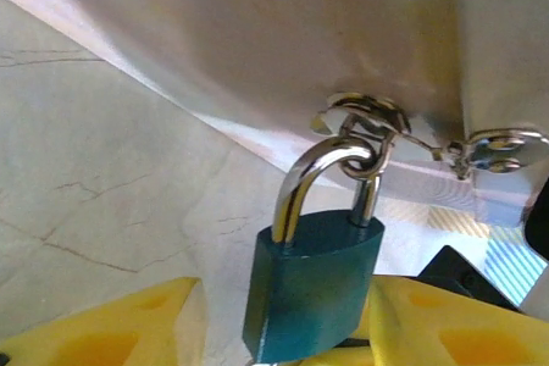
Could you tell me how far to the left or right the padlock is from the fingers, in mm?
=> right by 5
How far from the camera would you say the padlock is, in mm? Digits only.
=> 84
